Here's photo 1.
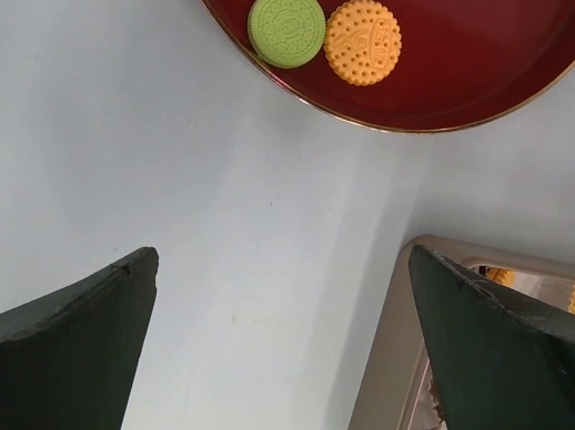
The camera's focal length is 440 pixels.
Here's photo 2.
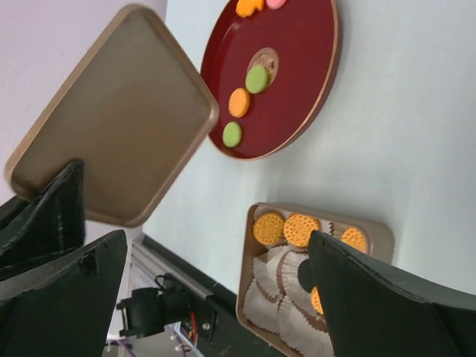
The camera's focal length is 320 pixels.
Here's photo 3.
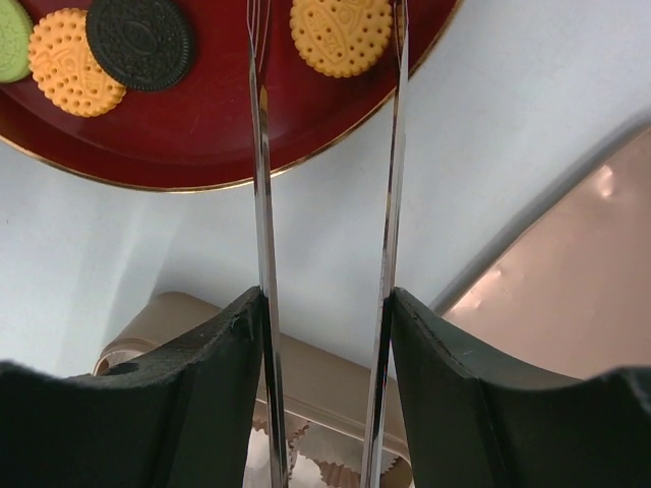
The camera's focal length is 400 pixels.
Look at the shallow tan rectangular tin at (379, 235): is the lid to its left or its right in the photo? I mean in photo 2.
left

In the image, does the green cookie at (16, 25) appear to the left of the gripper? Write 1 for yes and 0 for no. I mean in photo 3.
1

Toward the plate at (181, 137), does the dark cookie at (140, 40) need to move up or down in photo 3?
down

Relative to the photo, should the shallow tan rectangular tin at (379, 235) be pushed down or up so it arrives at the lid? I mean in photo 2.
up

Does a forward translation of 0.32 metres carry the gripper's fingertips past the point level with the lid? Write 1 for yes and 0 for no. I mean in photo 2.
1

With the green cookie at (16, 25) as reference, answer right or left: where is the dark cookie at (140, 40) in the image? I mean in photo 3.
right

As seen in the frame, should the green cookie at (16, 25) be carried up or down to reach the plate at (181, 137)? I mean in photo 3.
down

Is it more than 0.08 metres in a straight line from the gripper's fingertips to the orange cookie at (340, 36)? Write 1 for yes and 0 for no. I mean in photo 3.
1

